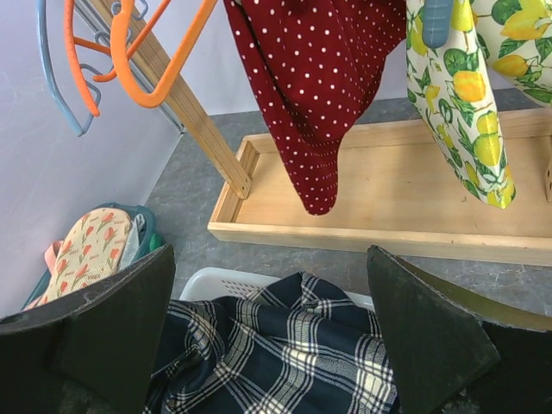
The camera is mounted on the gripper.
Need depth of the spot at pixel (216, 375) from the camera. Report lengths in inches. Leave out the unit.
14.7
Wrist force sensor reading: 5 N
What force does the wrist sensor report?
The wrist sensor reports a force of 5 N.
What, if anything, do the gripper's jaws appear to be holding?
Nothing firmly; the jaws look open
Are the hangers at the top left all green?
No, the hangers at the top left are orange and grey-blue.
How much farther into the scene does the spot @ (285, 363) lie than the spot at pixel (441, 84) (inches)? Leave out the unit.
5.0
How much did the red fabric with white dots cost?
The photo can't show how much the red fabric cost.
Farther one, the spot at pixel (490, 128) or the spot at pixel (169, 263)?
spot at pixel (490, 128)
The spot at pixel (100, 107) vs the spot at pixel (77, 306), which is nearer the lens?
spot at pixel (77, 306)
